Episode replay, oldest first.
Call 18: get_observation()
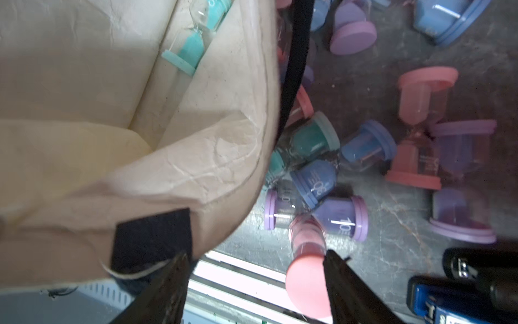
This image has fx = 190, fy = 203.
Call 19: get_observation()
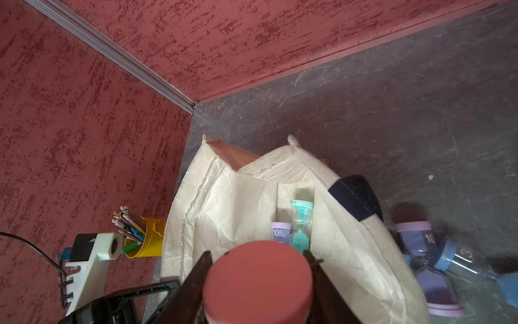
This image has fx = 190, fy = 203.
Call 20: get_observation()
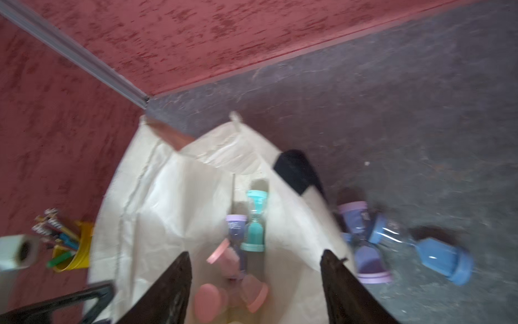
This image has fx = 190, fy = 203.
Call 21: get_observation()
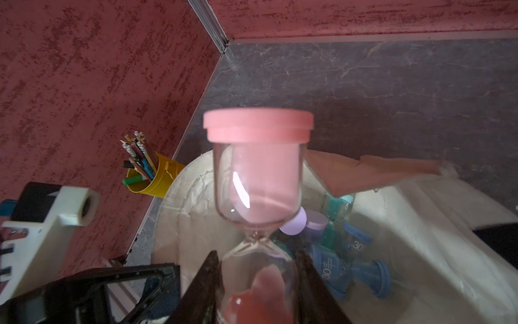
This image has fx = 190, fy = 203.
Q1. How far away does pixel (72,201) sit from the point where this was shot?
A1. 16.3 cm

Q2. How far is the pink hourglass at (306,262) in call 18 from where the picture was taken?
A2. 13.9 cm

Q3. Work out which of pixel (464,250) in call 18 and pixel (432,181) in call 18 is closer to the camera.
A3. Pixel (432,181) in call 18

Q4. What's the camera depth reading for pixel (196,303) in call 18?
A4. 26.3 cm

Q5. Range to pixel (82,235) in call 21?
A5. 43.3 cm

